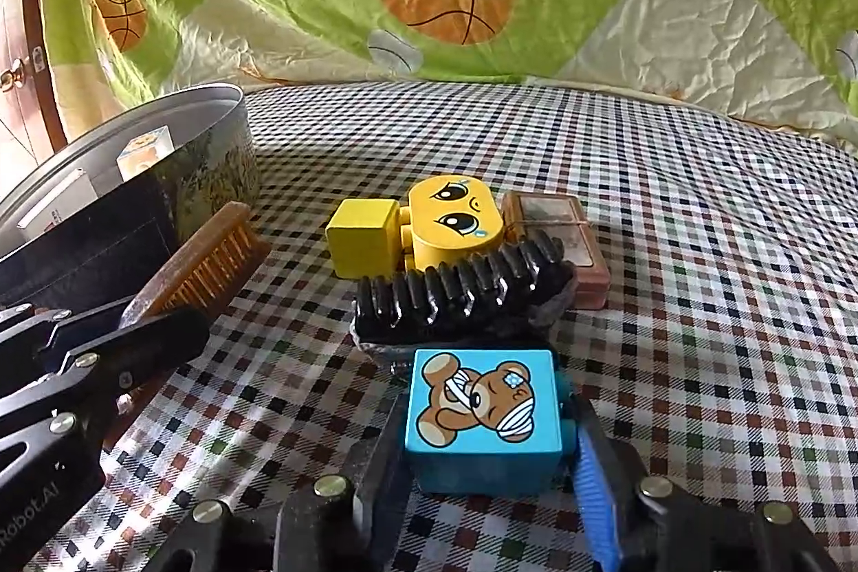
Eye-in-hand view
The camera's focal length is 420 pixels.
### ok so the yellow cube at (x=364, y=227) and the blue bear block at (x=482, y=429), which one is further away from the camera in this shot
yellow cube

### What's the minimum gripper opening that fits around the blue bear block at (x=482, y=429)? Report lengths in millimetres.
37

